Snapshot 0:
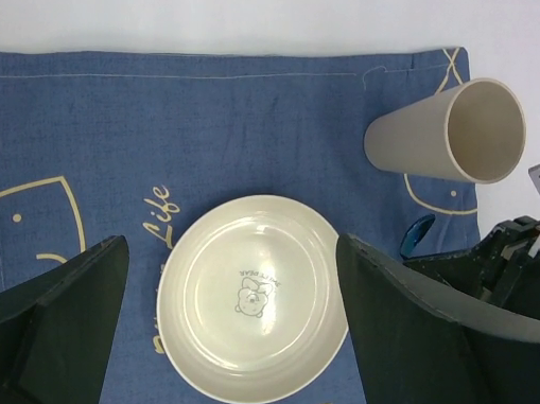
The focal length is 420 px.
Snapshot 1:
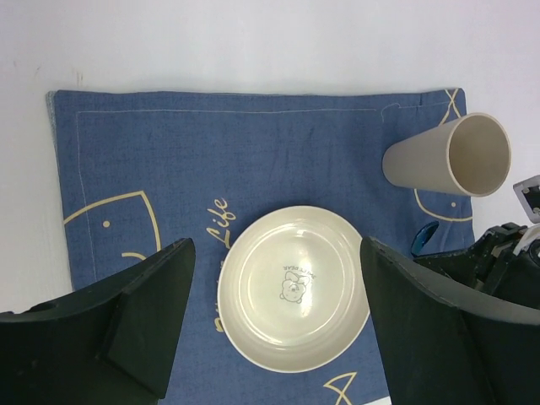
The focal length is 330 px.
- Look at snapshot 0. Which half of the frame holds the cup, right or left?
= right
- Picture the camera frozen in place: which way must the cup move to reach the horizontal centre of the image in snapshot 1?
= left
